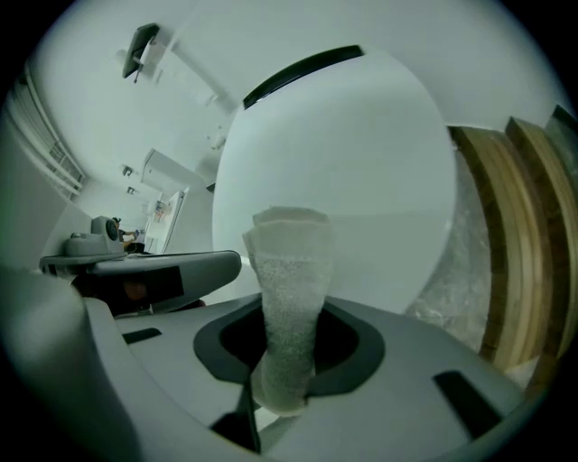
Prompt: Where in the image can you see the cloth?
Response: (286, 271)

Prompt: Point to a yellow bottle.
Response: not in frame

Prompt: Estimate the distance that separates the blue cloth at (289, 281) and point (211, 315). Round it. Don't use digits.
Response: not in view

